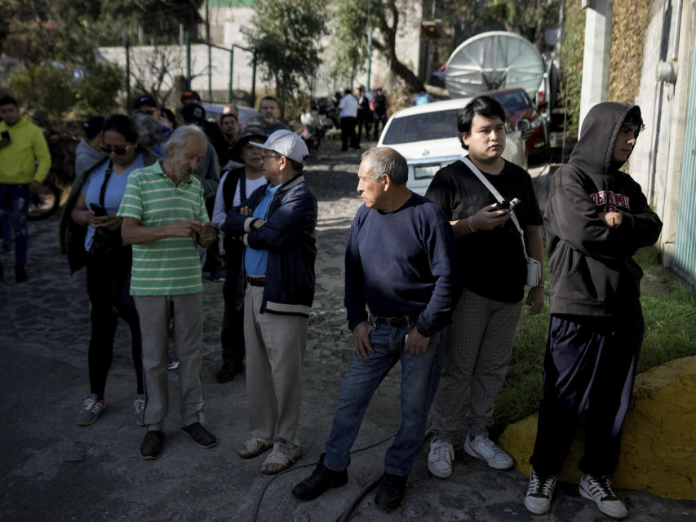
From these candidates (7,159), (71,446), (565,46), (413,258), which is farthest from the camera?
(565,46)

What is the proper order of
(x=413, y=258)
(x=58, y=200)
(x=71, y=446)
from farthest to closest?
1. (x=58, y=200)
2. (x=71, y=446)
3. (x=413, y=258)

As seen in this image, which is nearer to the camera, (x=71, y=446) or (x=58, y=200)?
(x=71, y=446)

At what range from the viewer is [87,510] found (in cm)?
335

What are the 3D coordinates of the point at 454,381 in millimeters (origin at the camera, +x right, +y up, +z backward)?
(599, -675, -3672)

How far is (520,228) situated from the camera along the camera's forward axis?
11.6 ft

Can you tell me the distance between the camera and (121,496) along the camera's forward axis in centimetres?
347

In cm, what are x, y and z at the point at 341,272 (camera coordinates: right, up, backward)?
(-8, -14, -790)

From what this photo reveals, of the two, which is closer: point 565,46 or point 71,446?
point 71,446

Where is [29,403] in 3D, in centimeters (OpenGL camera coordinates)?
(-223, -100, -458)

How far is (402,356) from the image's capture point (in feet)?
10.8

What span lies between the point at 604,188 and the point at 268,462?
7.53 ft

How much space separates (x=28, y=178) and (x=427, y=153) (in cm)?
523

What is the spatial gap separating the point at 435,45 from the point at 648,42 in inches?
1446

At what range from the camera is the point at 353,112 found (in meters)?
19.3

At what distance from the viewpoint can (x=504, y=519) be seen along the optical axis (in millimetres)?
3223

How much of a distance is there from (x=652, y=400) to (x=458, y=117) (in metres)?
1.85

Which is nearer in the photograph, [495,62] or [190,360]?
[190,360]

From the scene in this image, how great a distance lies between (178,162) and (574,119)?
1076cm

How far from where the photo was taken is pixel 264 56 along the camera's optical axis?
69.4ft

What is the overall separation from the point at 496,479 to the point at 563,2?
2249cm

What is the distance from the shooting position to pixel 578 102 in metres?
12.8

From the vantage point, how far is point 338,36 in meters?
28.3
